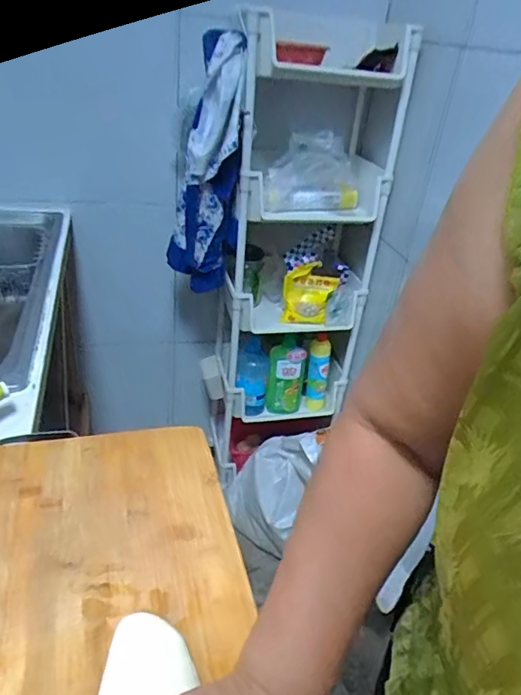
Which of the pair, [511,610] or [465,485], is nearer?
[511,610]

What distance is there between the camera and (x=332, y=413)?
1410 millimetres

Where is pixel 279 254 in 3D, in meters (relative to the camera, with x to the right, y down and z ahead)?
(0.047, -0.229, 1.249)

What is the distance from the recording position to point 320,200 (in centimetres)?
118.1

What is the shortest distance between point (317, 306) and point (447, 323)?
3.265 ft

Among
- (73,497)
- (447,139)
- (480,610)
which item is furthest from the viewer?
(447,139)

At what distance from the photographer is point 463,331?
0.866ft

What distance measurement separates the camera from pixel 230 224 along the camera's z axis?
1.08 meters

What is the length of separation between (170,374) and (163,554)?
1117 mm

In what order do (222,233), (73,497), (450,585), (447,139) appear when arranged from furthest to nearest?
1. (222,233)
2. (447,139)
3. (73,497)
4. (450,585)

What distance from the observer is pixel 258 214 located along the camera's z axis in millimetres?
1115

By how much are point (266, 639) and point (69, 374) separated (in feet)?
4.01

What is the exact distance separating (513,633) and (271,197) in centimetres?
102.0

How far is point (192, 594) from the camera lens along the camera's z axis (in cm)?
41.3

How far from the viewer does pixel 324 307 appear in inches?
49.67

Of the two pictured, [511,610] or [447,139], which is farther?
[447,139]

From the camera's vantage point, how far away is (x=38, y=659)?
0.36 metres

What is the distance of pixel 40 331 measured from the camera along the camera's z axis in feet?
2.48

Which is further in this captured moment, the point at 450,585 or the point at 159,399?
the point at 159,399

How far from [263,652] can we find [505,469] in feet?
0.64

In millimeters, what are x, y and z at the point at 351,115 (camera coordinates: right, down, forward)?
(202, -516, 1132)

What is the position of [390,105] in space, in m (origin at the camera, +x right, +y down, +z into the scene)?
(0.275, -0.511, 1.077)

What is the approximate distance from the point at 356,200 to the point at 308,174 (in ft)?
0.48
